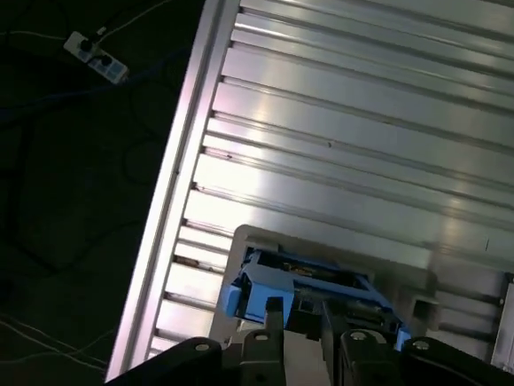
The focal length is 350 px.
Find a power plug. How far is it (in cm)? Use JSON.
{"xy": [77, 44], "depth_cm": 119.5}
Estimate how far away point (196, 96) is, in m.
0.385
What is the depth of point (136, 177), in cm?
120.1
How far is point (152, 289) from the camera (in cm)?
37.1
